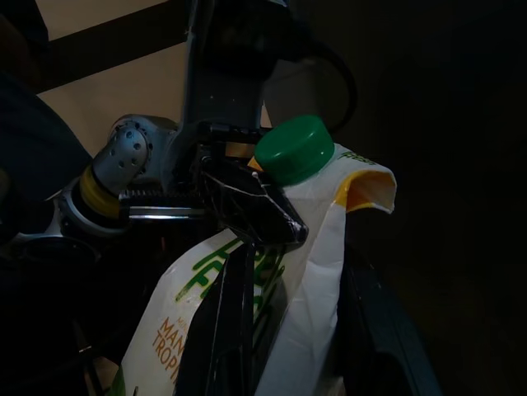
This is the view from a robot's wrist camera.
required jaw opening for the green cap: 2.5 centimeters
